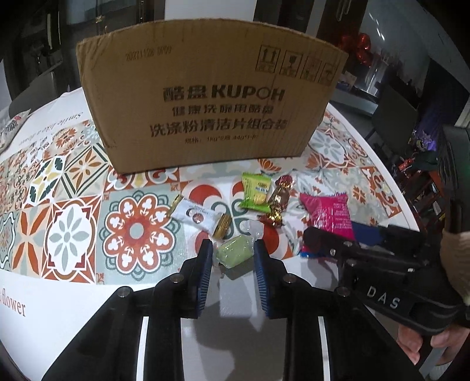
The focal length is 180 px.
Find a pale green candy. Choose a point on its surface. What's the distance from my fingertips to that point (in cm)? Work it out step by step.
Where the fingertips would meet: at (232, 246), depth ≈ 13.1 cm
Pale green candy: at (237, 249), depth ≈ 13.0 cm
Forward = object depth − fingertip depth = 13.0 − 13.1 = -0.1 cm
Right of the fingertips ≈ 0.4 cm
Down from the fingertips ≈ 0.2 cm
Distance = √(forward² + right² + down²) = √((-0.1)² + 0.4² + 0.2²) = 0.5 cm
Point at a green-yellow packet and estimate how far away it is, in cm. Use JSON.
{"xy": [257, 185], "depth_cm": 18.0}
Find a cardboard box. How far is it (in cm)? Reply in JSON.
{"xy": [175, 93], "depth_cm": 11.7}
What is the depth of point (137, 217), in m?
0.156
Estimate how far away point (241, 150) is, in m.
0.194
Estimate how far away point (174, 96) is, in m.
0.119
